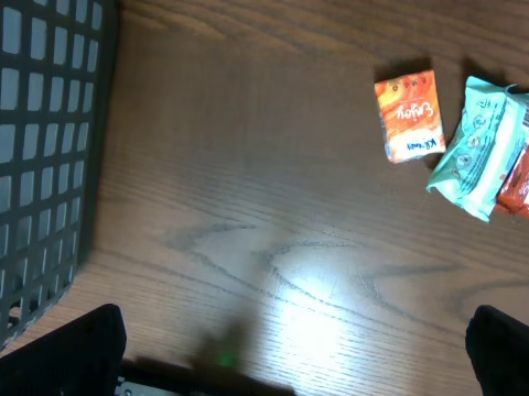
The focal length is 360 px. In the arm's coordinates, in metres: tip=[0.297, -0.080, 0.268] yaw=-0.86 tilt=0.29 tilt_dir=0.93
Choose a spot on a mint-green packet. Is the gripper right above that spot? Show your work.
Mint-green packet: pixel (501, 114)
Going straight down, the gripper lands at: (310, 184)
Offset right in the image ≈ 0.161 m
Offset up in the image ≈ 0.070 m
Image right, in the arm's axes = (cos(yaw), sin(yaw)) = (cos(-0.86), sin(-0.86)) = (0.652, -0.758)
Image up, in the arm's axes = (-sin(yaw), cos(yaw)) = (0.758, 0.652)
Move = offset right · image right + offset up · image up = 0.161 · (0.652, -0.758) + 0.070 · (0.758, 0.652) = (0.158, -0.076) m
New position = tip + move = (0.297, -0.080) + (0.158, -0.076) = (0.455, -0.156) m
Distance to move = √(0.158² + (-0.076)²) = 0.175 m
Lined up (within 0.02 m)? 0.175 ≥ 0.02, so no
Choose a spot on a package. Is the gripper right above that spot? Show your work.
Package: pixel (408, 100)
Going straight down, the gripper lands at: (310, 184)
Offset right in the image ≈ 0.085 m
Offset up in the image ≈ 0.081 m
Image right, in the arm's axes = (cos(yaw), sin(yaw)) = (cos(-0.86), sin(-0.86)) = (0.652, -0.758)
Image up, in the arm's axes = (-sin(yaw), cos(yaw)) = (0.758, 0.652)
Move = offset right · image right + offset up · image up = 0.085 · (0.652, -0.758) + 0.081 · (0.758, 0.652) = (0.117, -0.012) m
New position = tip + move = (0.297, -0.080) + (0.117, -0.012) = (0.414, -0.092) m
Distance to move = √(0.117² + (-0.012)²) = 0.118 m
Lined up (within 0.02 m)? 0.118 ≥ 0.02, so no
